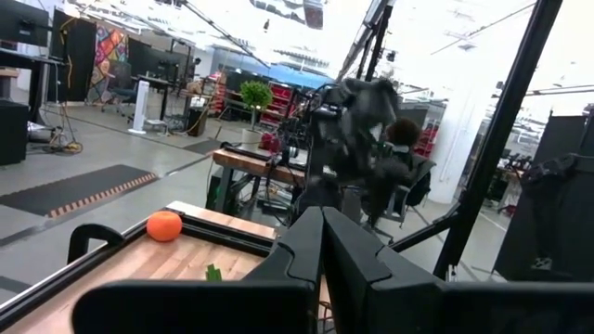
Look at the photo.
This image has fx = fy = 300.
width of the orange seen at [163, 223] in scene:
7.5cm.
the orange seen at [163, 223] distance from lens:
69.6cm.
